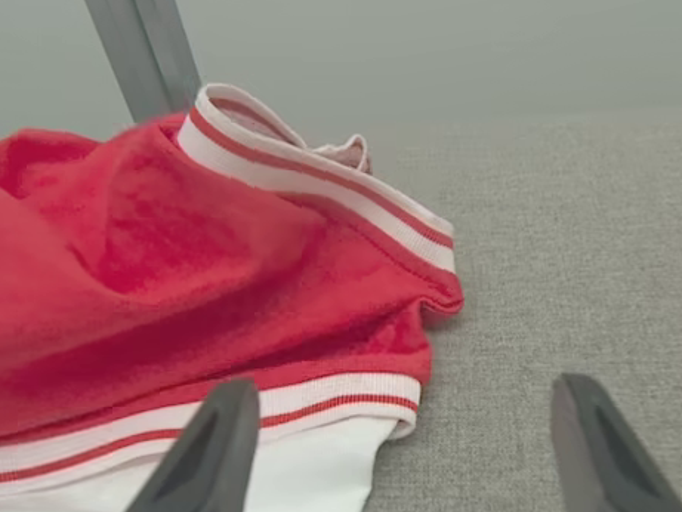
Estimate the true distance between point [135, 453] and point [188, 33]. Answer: Taking depth into account, point [135, 453] and point [188, 33] are 529 mm apart.
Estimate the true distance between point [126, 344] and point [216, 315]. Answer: Taking depth into account, point [126, 344] and point [216, 315] are 25 mm apart.
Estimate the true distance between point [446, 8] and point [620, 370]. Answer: Taking depth into account, point [446, 8] and point [620, 370] are 460 mm apart.
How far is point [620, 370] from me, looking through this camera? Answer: Point [620, 370] sits 209 mm from the camera.
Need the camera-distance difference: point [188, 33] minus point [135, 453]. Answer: The difference in camera distance, point [188, 33] minus point [135, 453], is 462 mm.
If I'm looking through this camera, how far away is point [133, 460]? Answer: From the lens, point [133, 460] is about 195 mm away.
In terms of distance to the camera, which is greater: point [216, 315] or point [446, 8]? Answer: Of point [216, 315] and point [446, 8], the one with the larger depth is point [446, 8].
